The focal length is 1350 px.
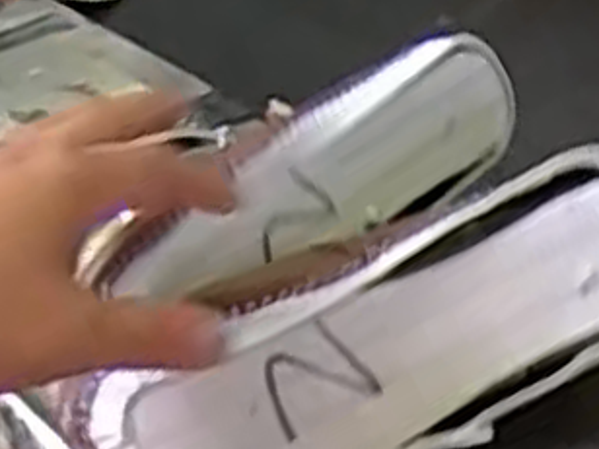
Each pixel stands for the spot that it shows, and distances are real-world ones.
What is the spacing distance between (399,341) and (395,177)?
0.423ft

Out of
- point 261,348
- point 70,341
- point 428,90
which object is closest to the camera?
point 70,341

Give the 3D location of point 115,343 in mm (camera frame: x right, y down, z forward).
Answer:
(-56, 36, 429)

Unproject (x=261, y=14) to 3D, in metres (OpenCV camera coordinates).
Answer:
(-0.030, -0.164, 1.053)

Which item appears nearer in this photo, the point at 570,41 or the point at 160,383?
the point at 160,383

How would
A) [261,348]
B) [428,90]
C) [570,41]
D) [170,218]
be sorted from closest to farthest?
1. [261,348]
2. [170,218]
3. [428,90]
4. [570,41]

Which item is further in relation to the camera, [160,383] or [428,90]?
[428,90]

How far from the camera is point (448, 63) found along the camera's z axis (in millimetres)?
619

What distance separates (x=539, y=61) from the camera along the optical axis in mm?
884

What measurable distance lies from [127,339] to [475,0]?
585mm

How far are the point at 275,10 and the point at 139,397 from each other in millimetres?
573

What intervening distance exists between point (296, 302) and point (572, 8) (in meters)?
0.487

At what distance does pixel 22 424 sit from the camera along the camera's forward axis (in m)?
0.590

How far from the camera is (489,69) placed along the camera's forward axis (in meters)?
0.634

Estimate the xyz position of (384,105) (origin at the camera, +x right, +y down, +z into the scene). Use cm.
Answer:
(3.8, -5.3, 60.3)

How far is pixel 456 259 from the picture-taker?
506 mm

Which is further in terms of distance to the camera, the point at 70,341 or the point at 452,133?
the point at 452,133

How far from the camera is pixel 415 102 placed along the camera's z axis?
0.613m

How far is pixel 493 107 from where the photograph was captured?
63.9cm

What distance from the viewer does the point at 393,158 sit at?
61.3cm

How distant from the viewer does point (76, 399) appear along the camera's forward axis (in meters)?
0.521

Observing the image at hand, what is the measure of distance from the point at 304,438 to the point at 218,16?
0.612 meters

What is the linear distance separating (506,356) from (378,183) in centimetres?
13.0
